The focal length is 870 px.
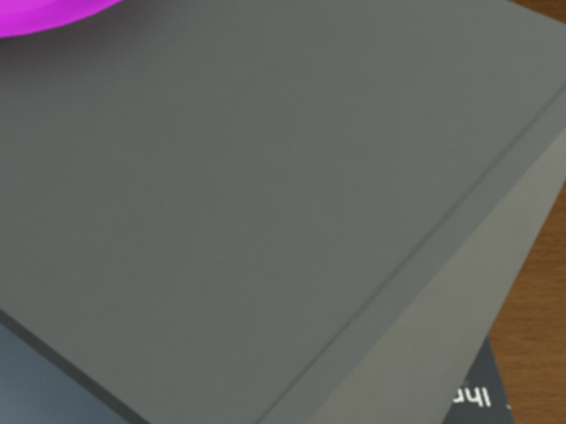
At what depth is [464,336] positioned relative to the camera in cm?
43.2

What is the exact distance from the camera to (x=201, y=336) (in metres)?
0.264

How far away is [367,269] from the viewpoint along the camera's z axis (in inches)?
11.35

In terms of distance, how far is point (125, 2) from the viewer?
37.7 cm

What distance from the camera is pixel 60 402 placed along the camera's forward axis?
34.1 centimetres

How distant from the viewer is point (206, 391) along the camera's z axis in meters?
0.250

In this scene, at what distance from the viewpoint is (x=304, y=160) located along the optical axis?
1.051 ft
